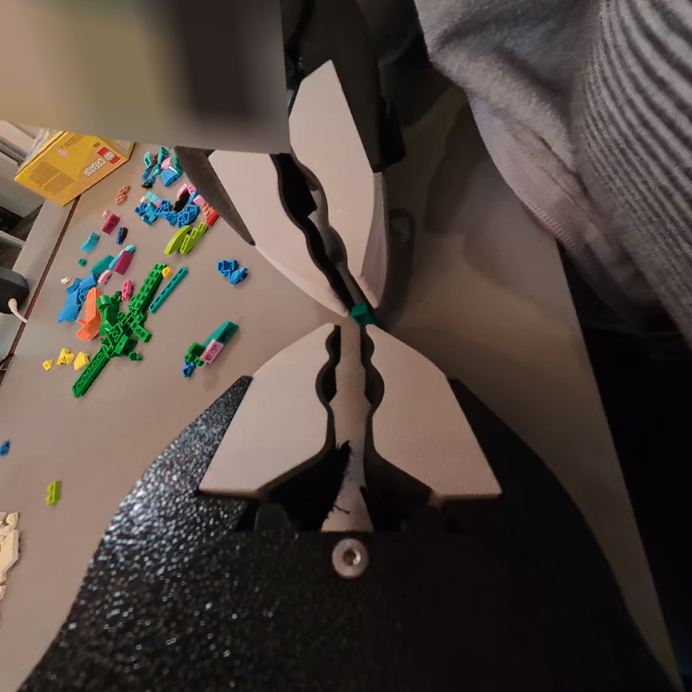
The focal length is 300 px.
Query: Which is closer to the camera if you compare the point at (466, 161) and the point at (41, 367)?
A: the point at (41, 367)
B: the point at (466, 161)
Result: B
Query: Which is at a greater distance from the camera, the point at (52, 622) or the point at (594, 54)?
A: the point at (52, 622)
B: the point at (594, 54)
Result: A
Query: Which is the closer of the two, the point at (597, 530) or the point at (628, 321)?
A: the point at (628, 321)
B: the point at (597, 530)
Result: B
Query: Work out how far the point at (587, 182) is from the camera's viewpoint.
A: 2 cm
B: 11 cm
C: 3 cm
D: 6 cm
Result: B
